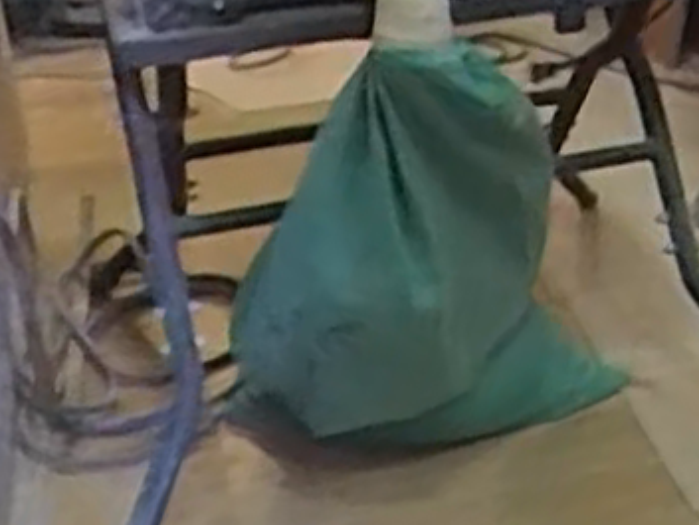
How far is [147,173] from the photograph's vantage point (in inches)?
62.53

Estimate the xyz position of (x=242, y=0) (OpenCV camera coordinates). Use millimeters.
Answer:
(-97, -247, 1331)

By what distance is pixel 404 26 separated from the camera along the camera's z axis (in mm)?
1305

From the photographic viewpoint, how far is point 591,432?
5.582ft

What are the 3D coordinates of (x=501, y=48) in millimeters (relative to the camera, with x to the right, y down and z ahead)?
(168, -236, 1507)

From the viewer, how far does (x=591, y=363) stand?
1.75 metres

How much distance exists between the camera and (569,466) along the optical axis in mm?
1633

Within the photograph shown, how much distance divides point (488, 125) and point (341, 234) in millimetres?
184

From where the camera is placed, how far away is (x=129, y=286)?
6.604 ft

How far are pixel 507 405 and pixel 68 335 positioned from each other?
58.5cm

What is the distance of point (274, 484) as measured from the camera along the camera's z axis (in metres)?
1.67

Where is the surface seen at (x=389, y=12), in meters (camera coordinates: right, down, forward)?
(0.039, -0.236, 1.309)

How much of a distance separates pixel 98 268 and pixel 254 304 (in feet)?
1.90

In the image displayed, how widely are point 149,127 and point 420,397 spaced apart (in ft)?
1.46

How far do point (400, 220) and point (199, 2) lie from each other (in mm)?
280

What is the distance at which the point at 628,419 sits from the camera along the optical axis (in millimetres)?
1730

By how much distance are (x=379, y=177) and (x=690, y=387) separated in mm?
648

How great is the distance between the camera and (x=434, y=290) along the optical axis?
1.37 m
